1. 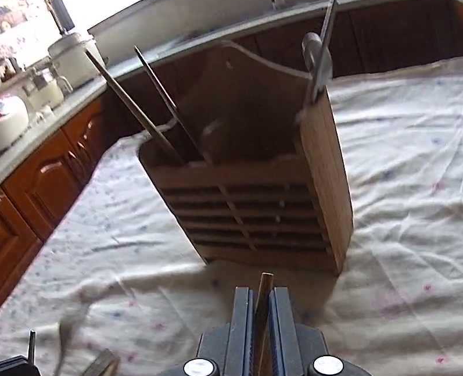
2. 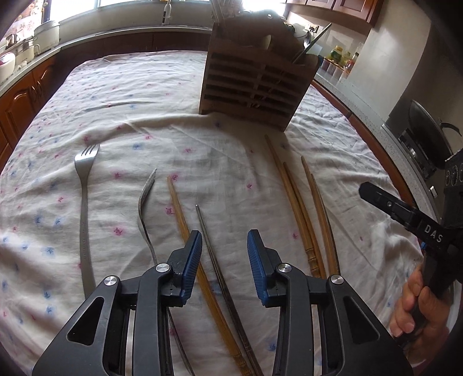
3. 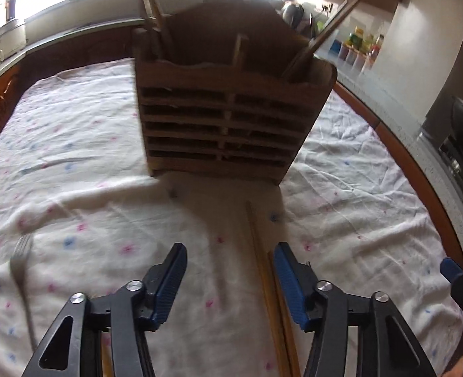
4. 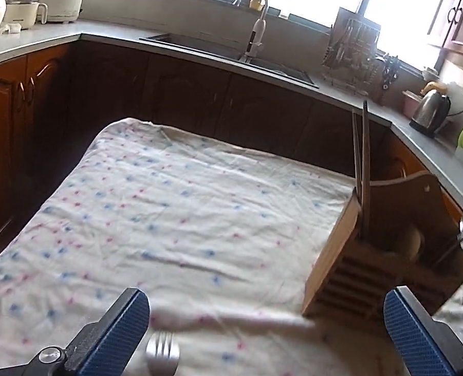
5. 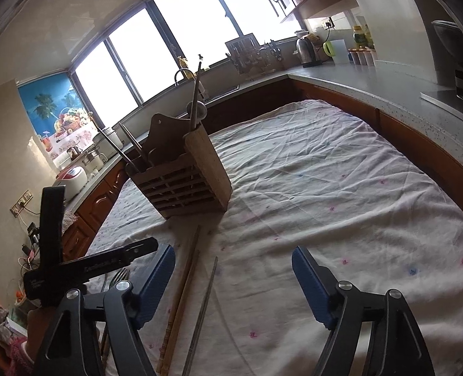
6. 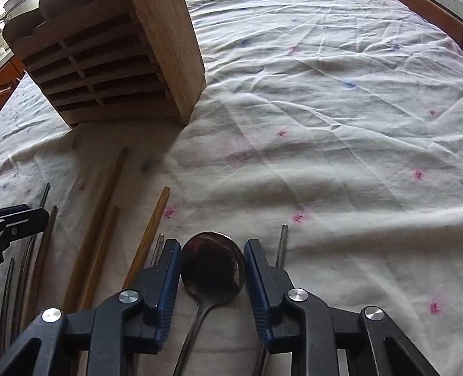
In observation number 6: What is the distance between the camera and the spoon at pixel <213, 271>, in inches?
4.5 inches

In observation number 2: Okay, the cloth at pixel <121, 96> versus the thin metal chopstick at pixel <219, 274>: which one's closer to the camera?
the thin metal chopstick

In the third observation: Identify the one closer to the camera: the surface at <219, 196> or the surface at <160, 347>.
the surface at <160, 347>

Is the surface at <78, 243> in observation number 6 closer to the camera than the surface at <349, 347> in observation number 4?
yes

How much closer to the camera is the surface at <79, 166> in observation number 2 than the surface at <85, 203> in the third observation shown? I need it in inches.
0.8 inches

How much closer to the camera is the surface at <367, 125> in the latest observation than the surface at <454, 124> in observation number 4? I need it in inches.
51.0 inches

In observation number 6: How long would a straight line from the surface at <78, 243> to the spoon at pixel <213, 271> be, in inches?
4.0 inches

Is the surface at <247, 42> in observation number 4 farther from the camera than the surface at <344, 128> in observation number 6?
yes

